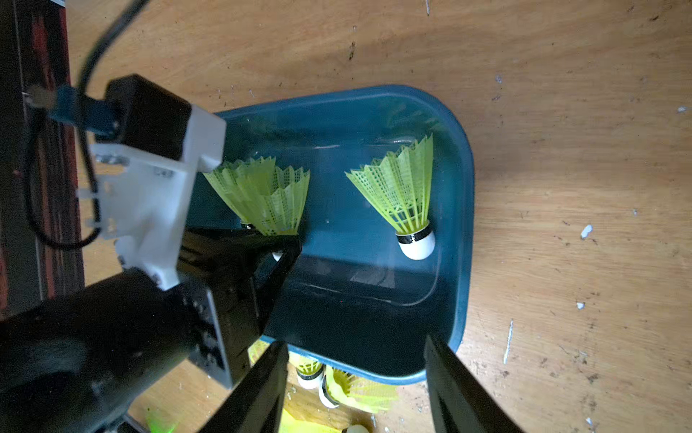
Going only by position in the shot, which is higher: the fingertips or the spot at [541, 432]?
the fingertips
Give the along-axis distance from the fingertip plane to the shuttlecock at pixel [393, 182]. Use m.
0.083
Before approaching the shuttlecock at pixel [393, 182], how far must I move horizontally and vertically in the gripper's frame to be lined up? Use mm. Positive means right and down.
[+27, -37]
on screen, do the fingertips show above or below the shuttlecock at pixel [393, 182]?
below
